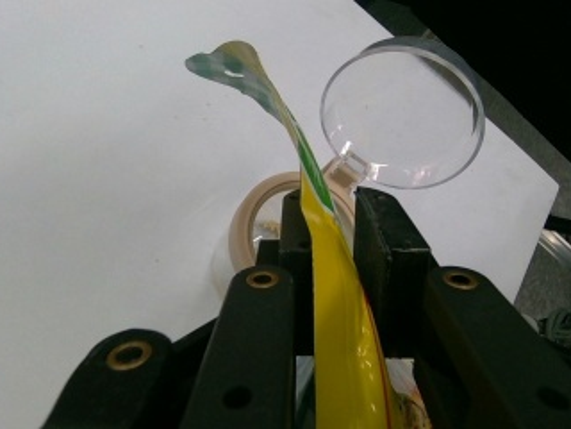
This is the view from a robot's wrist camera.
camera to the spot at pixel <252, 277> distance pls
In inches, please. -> Close to 3.0 inches.
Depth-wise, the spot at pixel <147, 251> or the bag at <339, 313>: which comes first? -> The bag at <339, 313>, by the look of it.
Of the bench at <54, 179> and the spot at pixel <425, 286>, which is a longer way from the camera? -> The bench at <54, 179> is further.
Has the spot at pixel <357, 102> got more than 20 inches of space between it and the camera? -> No
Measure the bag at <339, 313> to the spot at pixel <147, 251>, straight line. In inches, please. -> I get 8.8 inches.
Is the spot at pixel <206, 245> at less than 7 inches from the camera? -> No
